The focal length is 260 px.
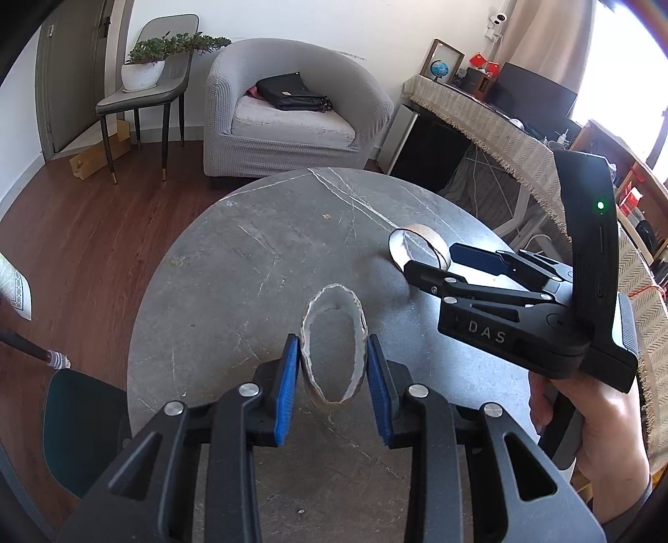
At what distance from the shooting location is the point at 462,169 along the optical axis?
1454 mm

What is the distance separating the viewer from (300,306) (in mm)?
172

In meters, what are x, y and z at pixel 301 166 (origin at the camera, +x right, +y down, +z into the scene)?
(-0.121, -0.439, 0.957)

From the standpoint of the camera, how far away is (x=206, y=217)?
0.195 m

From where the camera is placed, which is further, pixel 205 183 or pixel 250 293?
pixel 205 183

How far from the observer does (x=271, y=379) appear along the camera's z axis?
87mm

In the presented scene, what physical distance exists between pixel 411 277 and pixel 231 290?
12.7cm

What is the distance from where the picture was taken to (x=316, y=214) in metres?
0.237

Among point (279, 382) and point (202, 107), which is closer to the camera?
point (279, 382)

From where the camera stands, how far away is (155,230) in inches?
30.88

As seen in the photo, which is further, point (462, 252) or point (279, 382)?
point (462, 252)

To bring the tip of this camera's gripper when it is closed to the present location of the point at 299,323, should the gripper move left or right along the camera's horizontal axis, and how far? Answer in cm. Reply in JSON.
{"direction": "left", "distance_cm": 2.1}

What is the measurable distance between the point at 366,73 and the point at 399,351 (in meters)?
1.214

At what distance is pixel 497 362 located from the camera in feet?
0.620

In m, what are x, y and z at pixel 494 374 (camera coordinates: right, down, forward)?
(0.141, 0.085, 0.179)

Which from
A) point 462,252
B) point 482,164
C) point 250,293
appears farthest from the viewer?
point 482,164

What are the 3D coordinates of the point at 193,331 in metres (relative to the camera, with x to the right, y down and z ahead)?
(-0.084, 0.033, 0.137)

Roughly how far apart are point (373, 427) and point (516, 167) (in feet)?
3.323

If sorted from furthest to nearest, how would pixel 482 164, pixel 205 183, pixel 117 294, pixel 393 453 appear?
pixel 482 164
pixel 205 183
pixel 117 294
pixel 393 453

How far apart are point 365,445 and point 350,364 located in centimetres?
5.3

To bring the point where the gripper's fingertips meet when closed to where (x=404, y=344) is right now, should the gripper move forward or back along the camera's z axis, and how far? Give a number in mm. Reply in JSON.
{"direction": "forward", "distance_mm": 45}

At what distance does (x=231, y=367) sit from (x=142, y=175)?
132.2 cm

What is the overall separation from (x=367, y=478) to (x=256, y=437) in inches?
3.63

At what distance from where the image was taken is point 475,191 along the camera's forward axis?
138.1 centimetres

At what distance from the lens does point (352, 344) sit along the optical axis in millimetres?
165

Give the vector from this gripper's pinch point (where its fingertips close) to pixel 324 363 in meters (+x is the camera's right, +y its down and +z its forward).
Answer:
(-0.004, 0.019, 0.021)

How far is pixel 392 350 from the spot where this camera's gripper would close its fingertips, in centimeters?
6.0
